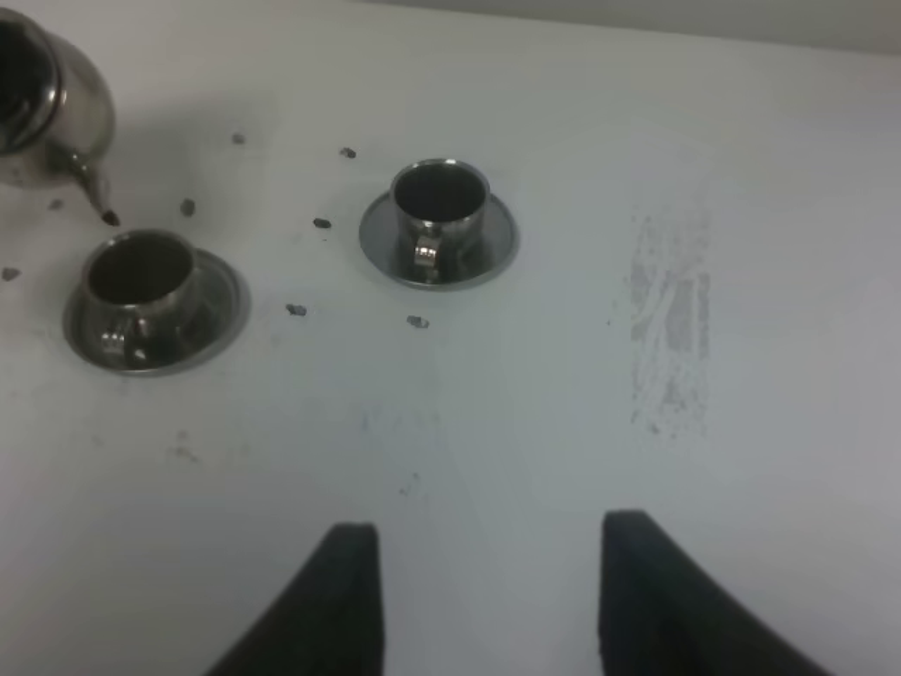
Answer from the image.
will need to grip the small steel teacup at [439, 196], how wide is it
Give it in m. 0.057
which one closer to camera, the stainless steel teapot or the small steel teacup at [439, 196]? stainless steel teapot
